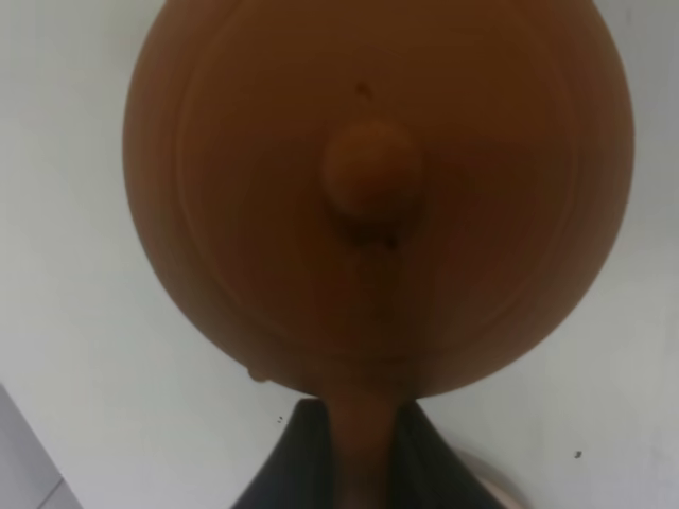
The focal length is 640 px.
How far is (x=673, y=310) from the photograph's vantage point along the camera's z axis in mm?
264

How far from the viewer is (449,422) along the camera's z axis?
1.122 ft

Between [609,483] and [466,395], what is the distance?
0.299 ft

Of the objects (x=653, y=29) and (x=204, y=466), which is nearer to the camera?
(x=653, y=29)

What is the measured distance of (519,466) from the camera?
346 millimetres

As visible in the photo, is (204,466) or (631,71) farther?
(204,466)

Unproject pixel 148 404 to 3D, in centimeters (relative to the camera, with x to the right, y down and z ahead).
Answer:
(-10.6, 8.5, 36.4)

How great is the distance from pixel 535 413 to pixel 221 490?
190mm

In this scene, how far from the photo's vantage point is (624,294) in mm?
268

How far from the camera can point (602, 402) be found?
0.310 metres

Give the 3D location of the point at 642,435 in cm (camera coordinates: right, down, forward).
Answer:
(14.7, 8.8, 31.3)

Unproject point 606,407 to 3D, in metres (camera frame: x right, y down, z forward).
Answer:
(0.129, 0.074, 0.311)

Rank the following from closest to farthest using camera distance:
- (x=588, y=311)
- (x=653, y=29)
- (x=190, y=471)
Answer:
(x=653, y=29) → (x=588, y=311) → (x=190, y=471)

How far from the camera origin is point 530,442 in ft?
1.101

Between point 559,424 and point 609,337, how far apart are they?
0.207ft

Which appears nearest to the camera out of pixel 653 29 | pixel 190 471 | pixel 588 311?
pixel 653 29

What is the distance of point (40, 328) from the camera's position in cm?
34.5

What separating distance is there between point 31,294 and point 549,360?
0.259 metres

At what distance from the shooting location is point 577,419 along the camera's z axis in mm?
320

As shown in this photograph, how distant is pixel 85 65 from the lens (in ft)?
0.846

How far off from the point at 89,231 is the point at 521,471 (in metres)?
0.252

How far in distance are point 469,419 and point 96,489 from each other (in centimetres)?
24.7

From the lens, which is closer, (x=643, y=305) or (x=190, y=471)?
(x=643, y=305)
